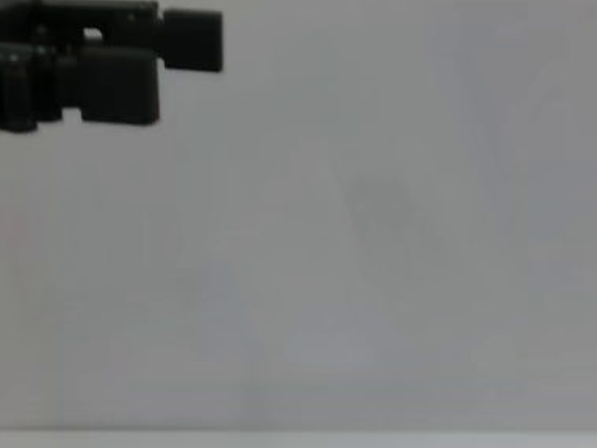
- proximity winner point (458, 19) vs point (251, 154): point (458, 19)
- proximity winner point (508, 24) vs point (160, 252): point (508, 24)
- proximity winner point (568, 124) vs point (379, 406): point (568, 124)
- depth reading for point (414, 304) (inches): 21.0
